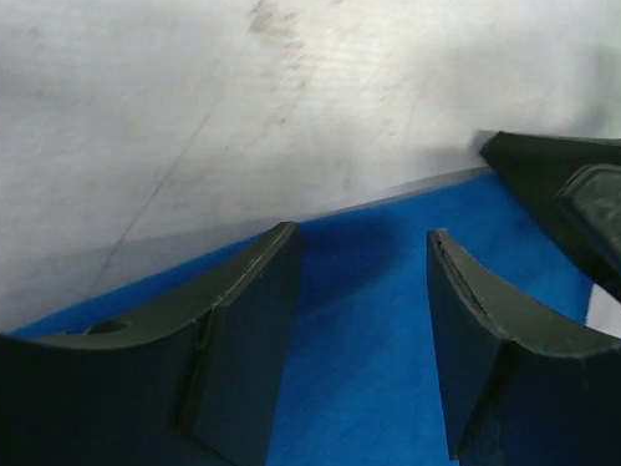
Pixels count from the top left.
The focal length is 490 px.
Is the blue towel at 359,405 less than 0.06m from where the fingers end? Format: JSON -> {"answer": false}
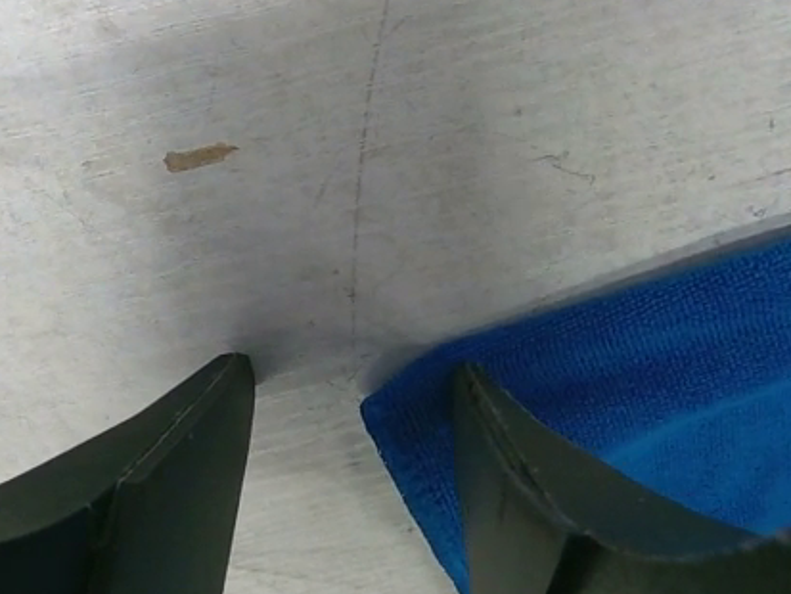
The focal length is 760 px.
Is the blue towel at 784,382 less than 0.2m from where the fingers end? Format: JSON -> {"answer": true}
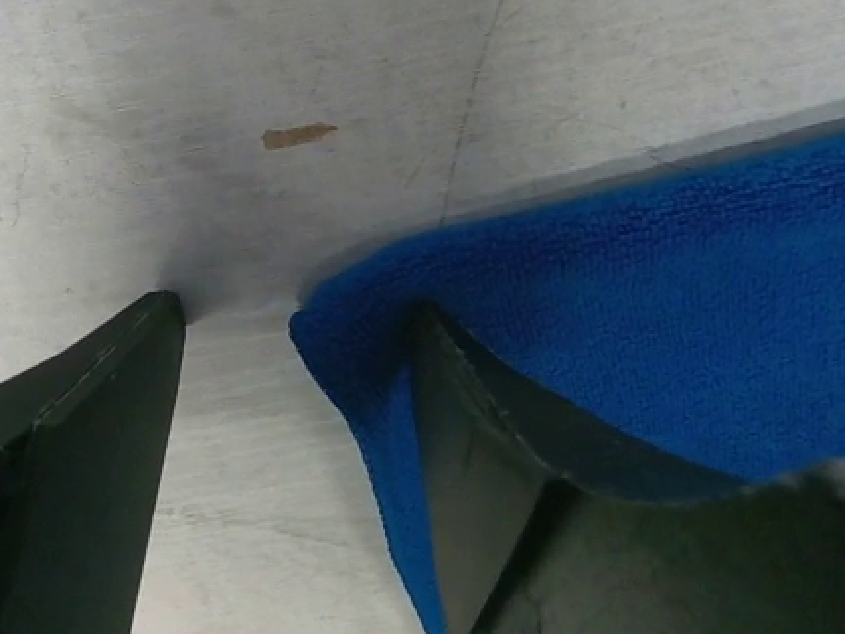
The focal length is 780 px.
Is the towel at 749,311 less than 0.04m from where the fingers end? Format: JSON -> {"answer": false}
